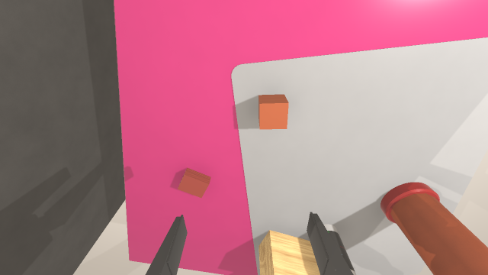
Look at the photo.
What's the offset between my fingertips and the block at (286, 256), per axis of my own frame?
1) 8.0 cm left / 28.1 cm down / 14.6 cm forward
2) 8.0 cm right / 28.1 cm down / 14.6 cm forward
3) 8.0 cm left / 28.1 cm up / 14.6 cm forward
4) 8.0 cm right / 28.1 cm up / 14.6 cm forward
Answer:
2
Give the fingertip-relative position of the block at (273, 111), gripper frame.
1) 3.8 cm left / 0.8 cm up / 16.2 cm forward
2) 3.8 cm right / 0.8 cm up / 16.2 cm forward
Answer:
2
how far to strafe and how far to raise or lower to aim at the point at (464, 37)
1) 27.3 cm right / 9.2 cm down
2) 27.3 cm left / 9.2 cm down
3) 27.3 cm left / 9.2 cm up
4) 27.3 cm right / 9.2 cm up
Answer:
4
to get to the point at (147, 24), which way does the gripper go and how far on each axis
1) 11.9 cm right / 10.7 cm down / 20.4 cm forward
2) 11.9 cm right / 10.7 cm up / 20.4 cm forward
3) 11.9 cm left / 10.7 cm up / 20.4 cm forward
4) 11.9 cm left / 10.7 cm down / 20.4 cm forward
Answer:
3
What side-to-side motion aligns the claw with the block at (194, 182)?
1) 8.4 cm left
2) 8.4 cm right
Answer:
1
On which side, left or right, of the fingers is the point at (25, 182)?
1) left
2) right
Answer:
1
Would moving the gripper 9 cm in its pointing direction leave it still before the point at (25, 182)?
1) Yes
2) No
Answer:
1
